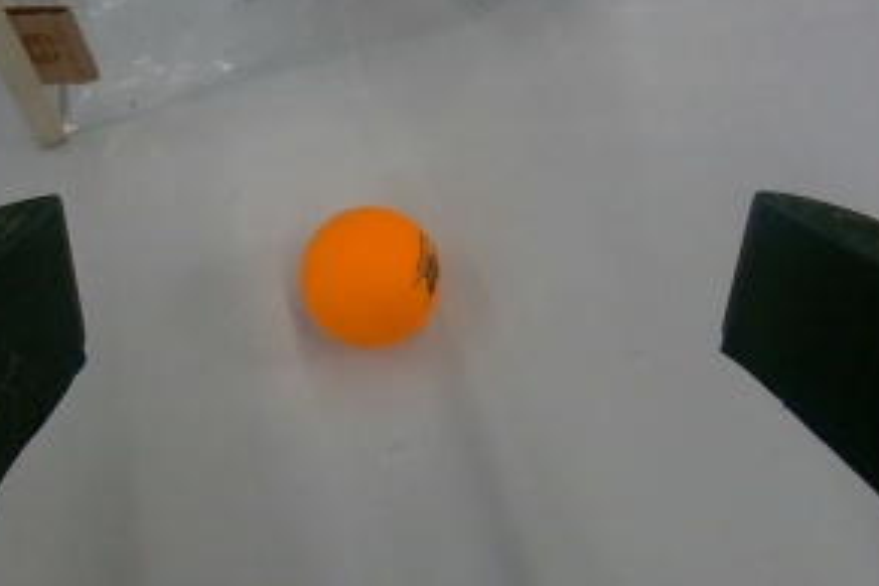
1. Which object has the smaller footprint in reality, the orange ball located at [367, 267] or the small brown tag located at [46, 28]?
The small brown tag
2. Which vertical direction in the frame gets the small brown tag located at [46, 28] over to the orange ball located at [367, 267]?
Down
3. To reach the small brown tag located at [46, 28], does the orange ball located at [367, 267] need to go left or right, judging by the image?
Left
